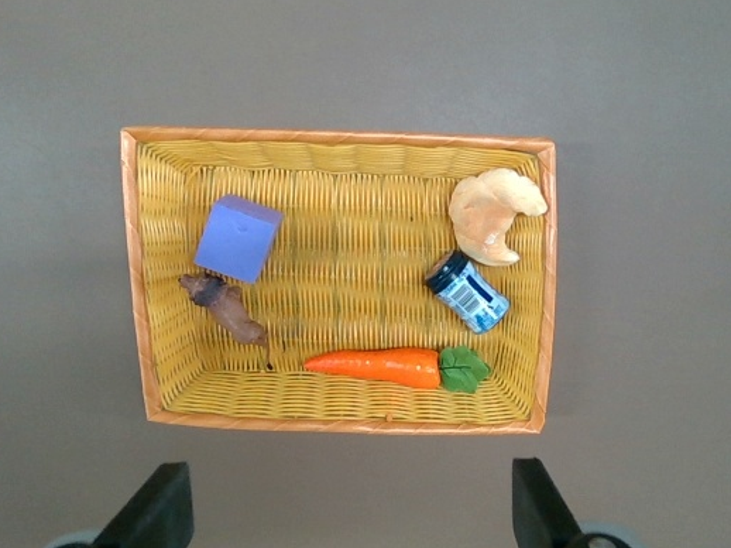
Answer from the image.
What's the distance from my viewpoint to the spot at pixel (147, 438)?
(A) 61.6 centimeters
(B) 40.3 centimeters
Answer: A
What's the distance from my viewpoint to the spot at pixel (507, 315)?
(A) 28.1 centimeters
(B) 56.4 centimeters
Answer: B
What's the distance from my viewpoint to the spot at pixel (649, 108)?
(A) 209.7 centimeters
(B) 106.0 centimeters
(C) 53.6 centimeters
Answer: C
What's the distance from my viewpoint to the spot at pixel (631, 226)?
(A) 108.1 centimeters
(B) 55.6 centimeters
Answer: B
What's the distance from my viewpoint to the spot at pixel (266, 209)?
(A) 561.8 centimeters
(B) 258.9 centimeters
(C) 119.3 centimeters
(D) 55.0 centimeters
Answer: D
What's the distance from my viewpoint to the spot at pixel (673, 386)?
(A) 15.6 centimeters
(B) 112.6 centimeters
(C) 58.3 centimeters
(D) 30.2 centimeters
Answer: C
